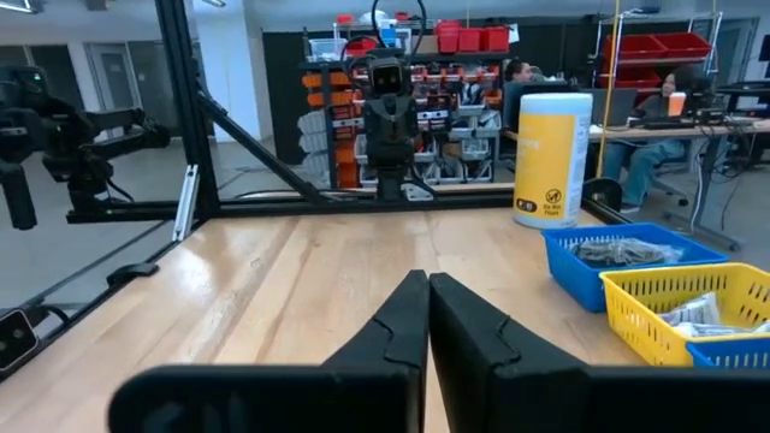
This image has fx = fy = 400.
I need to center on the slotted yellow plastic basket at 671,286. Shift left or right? Right.
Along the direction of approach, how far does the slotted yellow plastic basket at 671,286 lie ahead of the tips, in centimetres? 24.8 cm.
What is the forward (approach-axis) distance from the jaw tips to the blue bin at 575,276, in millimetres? 285 mm.
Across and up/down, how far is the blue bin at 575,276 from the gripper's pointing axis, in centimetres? Right: 19.3 cm and down: 15.2 cm.
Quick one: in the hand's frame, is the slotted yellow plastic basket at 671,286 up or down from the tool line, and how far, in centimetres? Down: 14.5 cm.
